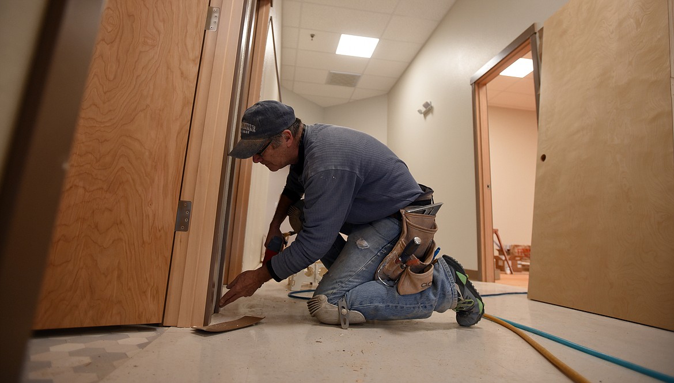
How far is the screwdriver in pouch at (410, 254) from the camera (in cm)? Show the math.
Opposite edges: (419, 237), (401, 268)
True size ≈ 14.0 cm
Size in the image = sqrt((419 - 401)^2 + (268 - 237)^2) = 36 px
Focal length ≈ 330 px
Distance = focal length * true size / size in the image = 330 * 14.0 / 36 = 128.3 cm
